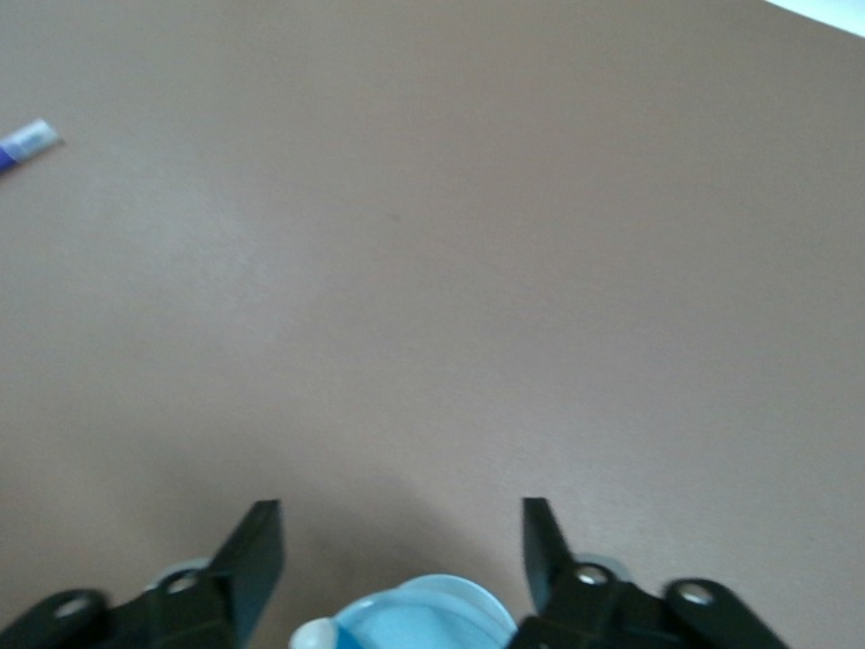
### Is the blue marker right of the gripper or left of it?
left

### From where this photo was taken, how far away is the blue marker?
about 39.5cm

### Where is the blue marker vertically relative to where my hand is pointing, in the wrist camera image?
17.7cm up

